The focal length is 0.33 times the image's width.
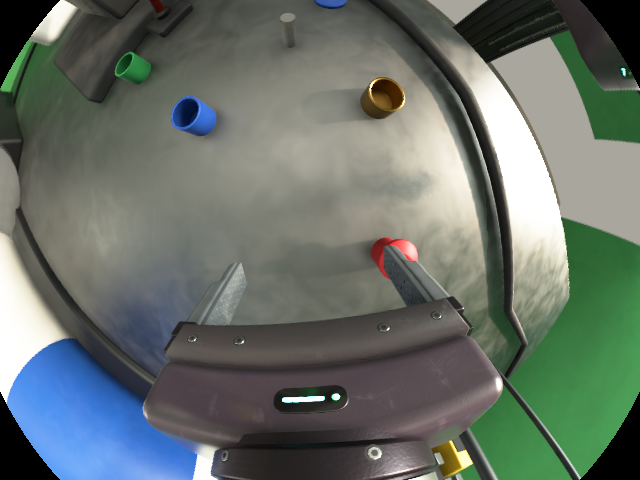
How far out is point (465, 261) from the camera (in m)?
0.292

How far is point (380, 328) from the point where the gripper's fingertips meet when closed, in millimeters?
101

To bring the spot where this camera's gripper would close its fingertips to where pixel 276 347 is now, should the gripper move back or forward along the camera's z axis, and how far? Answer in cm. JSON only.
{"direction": "back", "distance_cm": 10.0}

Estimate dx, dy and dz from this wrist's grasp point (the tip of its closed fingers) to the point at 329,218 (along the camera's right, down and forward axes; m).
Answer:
(0.017, -0.046, 0.095)

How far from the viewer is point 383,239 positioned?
0.263 m

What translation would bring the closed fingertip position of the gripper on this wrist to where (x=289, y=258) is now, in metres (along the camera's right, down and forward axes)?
(-0.033, 0.003, 0.106)

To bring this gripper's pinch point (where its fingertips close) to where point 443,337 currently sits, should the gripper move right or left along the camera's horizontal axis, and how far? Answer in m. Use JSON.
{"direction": "right", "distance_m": 0.046}

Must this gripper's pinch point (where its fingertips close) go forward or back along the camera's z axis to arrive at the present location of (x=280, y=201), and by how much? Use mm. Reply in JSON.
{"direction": "forward", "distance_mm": 85}

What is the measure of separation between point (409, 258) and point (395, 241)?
25 millimetres

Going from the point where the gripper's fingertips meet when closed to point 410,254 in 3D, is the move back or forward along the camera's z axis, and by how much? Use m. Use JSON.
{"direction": "forward", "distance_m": 0.054}

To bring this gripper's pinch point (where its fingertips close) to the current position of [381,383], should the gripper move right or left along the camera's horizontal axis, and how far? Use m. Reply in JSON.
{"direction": "right", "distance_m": 0.021}

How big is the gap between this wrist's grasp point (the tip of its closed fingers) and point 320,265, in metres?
0.112

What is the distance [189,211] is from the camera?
0.790 feet

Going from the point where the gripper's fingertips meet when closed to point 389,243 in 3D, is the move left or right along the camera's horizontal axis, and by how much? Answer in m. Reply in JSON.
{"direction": "right", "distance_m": 0.080}

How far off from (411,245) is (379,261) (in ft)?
0.131

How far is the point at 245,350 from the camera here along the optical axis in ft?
0.202

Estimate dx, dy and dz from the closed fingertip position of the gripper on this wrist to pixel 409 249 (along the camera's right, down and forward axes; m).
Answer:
(0.102, -0.010, 0.054)

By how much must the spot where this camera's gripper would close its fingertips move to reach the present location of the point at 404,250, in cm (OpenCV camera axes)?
(9.5, -0.9, 5.3)

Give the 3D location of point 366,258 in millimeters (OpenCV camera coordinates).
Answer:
(61, 24, 276)
